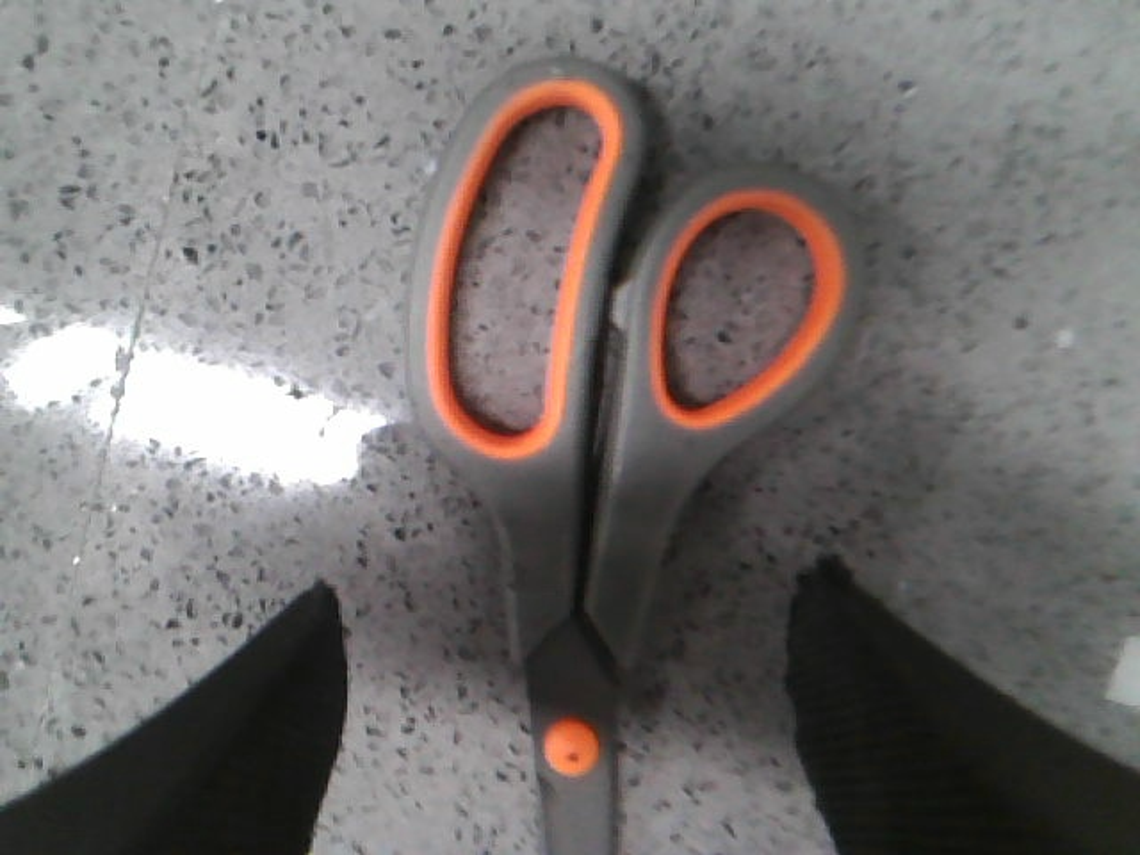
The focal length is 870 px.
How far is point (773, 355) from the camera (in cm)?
16.4
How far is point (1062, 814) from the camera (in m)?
0.06
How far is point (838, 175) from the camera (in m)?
0.16
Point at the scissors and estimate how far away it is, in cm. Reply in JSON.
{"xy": [535, 517], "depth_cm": 15.9}
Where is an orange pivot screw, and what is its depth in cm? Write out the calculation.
Location: (570, 747)
Edge pixels: (571, 716), (571, 775)
Apparent span = 775 - 716 = 59 px
Physical span ≈ 1.1 cm
Distance = focal length × physical span / apparent span = 870 × 1.1 / 59 = 16.2 cm
